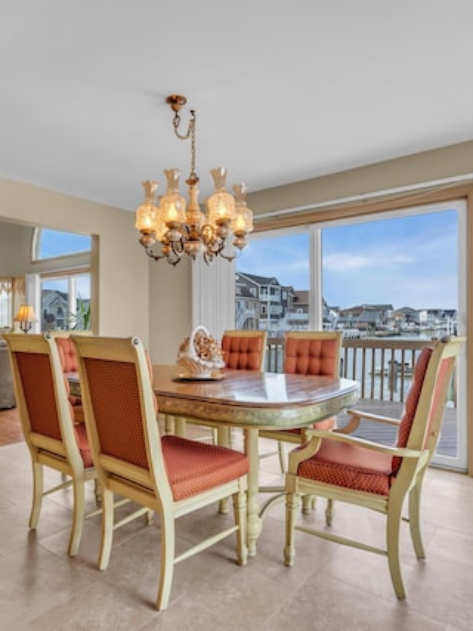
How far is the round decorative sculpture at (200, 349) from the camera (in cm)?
256.5
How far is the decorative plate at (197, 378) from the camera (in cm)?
255.8
